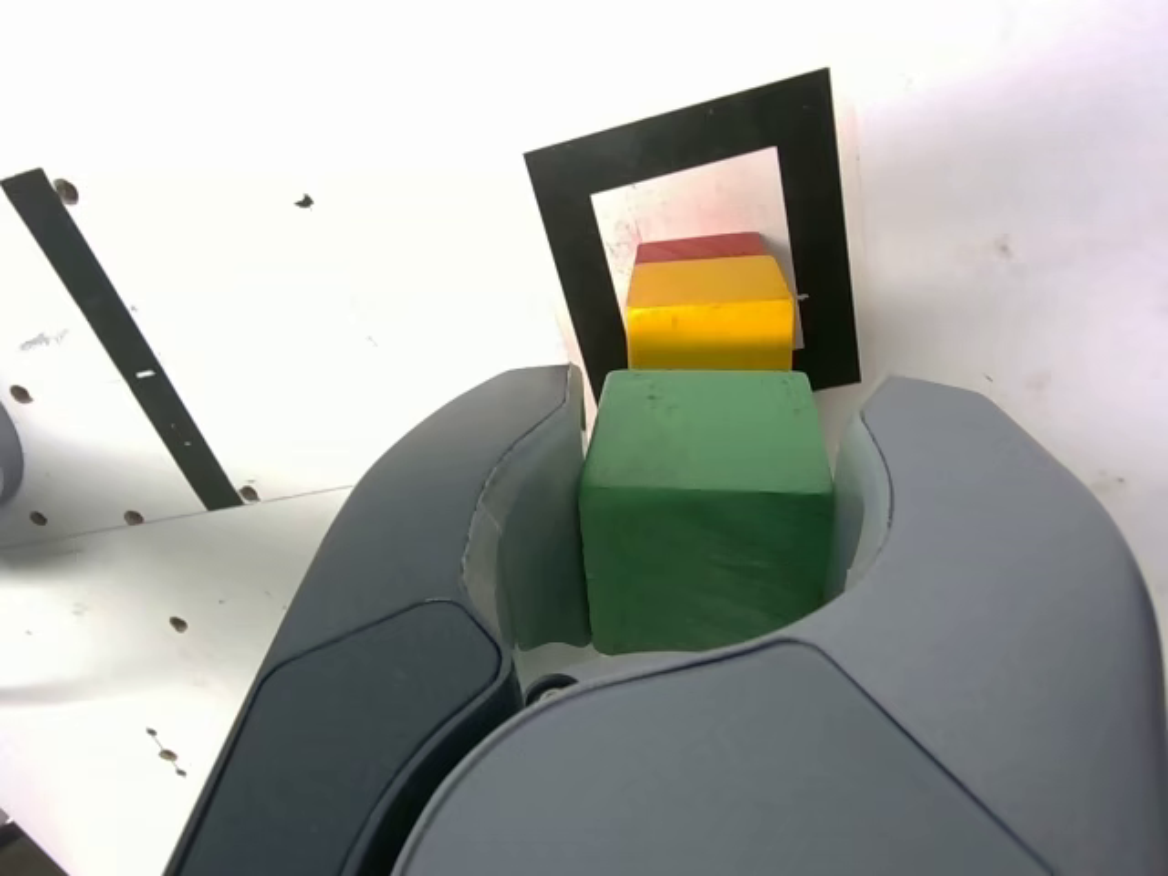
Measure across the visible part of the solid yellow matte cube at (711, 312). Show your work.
Actual size ≈ 4.0 cm
Endpoints: (626, 312), (794, 312)
Apparent size = 794 - 626 = 168 px
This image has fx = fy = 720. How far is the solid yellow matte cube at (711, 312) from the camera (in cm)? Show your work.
Distance from the camera = focal length · actual size / apparent size = 720 · 4.0 / 168 = 17.1 cm
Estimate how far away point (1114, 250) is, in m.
0.228
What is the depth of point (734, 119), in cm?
22.2
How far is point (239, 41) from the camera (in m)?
0.227
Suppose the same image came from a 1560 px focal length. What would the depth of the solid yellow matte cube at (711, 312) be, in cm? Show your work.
Distance from the camera = focal length · actual size / apparent size = 1560 · 4.0 / 168 = 37.1 cm
